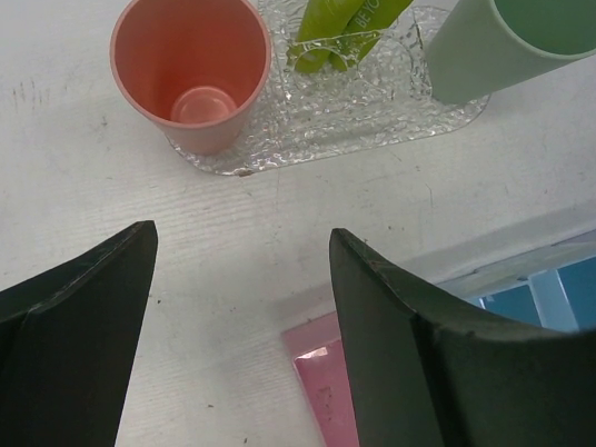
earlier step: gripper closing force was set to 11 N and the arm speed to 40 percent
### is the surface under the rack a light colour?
yes, it's whitish

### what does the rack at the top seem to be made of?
metal wire

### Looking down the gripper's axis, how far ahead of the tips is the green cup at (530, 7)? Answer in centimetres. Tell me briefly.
Still 22.2 cm.

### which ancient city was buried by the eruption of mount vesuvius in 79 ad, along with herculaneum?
pompeii was buried along with herculaneum when vesuvius erupted in 79 ad.

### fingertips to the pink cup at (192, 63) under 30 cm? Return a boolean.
True

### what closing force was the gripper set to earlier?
the gripper's closing force was set to 11 N.

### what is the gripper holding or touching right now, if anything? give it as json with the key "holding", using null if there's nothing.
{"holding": null}

